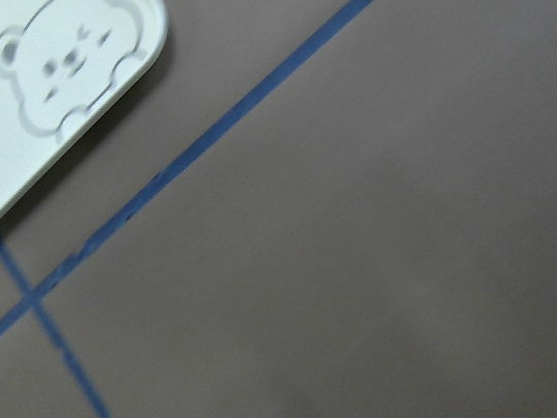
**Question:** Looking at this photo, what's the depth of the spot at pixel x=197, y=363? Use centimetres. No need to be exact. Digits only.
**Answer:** 32

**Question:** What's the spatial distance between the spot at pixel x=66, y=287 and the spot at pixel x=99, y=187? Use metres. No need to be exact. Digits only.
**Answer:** 0.08

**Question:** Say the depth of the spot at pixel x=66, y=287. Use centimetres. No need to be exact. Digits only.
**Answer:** 34

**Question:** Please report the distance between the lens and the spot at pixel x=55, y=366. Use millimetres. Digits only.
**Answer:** 342

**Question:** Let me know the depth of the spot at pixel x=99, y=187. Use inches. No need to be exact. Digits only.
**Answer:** 13

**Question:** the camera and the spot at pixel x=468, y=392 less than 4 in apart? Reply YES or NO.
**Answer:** NO

